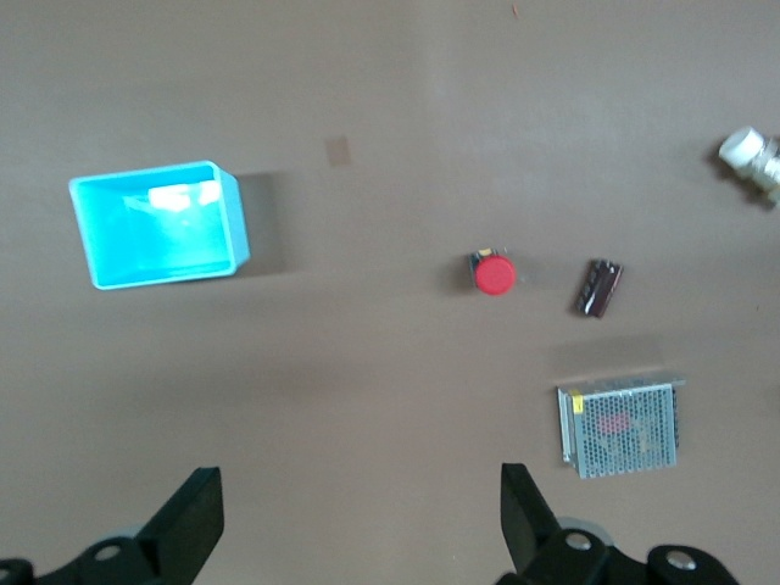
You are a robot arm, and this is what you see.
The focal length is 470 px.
**Sideways distance, fingertips to the red button? Reply in plain English.**
The side-to-side move that centers the gripper on the red button is 0.105 metres right.

**From fingertips to the cyan box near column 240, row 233, what's the distance? Reply in plain English.**
The gap from the gripper tips to the cyan box is around 0.386 metres.

**Ignoring left-right and up-down, how far ahead of the fingers along the approach axis is the red button? Reply in plain English.**
The approach-axis offset between the TCP and the red button is 0.291 metres.

**Please tell me if, in the camera image, the end effector must shift up or down to be aimed at the red button. Reply in plain English.**
In the camera picture, the jaws need to travel toward the red button by going up.

